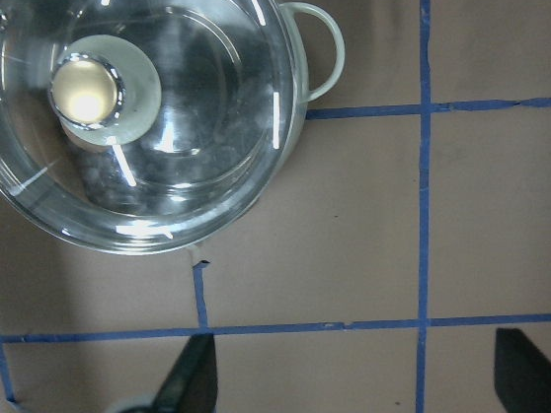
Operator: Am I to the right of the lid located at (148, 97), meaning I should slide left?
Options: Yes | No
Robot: Yes
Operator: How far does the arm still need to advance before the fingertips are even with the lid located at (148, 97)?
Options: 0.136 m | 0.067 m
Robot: 0.136 m
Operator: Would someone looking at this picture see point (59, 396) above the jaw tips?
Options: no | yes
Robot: no
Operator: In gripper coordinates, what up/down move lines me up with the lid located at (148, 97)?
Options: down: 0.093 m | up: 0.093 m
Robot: up: 0.093 m
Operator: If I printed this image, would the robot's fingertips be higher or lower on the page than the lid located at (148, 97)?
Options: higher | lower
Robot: lower
